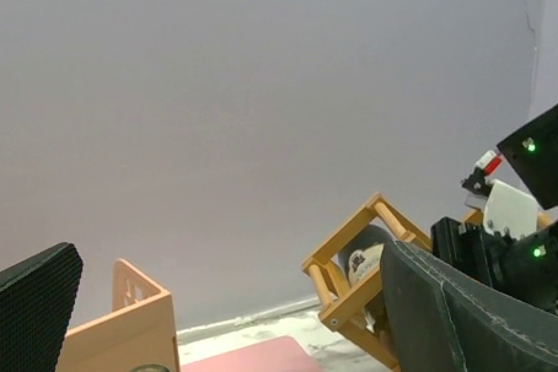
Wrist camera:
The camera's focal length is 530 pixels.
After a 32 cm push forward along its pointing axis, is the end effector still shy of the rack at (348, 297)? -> no
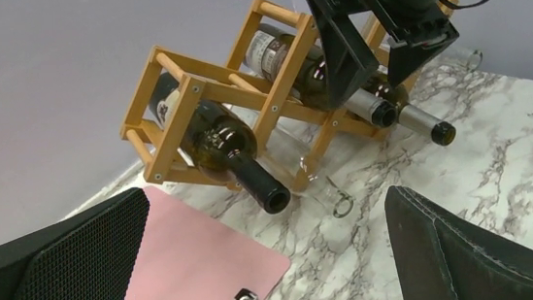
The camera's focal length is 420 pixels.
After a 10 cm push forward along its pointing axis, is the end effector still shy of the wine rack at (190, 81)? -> yes
